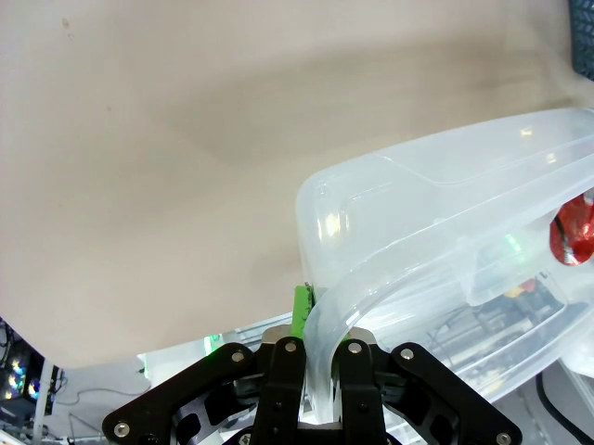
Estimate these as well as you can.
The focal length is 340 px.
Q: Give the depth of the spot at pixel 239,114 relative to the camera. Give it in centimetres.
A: approximately 28.3 cm
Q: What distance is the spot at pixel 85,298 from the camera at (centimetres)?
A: approximately 36.5 cm
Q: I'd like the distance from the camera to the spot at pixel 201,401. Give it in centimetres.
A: approximately 8.9 cm
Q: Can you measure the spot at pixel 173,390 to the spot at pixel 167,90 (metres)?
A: approximately 0.245 m
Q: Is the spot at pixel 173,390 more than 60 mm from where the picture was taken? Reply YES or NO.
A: YES
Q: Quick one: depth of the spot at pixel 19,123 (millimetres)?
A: approximately 226 mm
